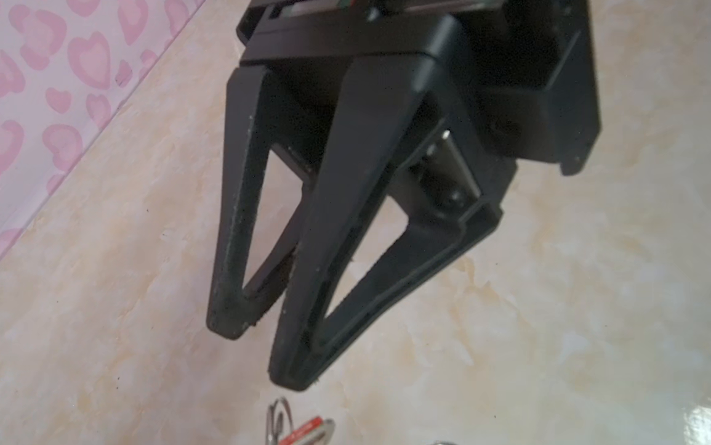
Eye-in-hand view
**What's the distance from my viewpoint to the surface at <256, 94> (centimetres)? Roughly is fine. Leave out the unit.**
12

**Please compare the surface at <486, 217> and the surface at <274, 379> and say which is nearer to the camera.**
surface at <274, 379>

**Which is nearer to us in this shot, the surface at <61, 209> or the surface at <383, 260>?**
surface at <383, 260>

**Less than 47 centimetres between the lens and the surface at <510, 400>?**
yes

**how far away is the surface at <489, 108> from the camera in this shot
Report lengths in centimetres. Roughly is fine. Leave out the unit.**
11

**Calculate the distance from the surface at <489, 108> to the surface at <510, 400>. Report lengths in centimetres. Roughly is fine. Leave out the unit.**
22

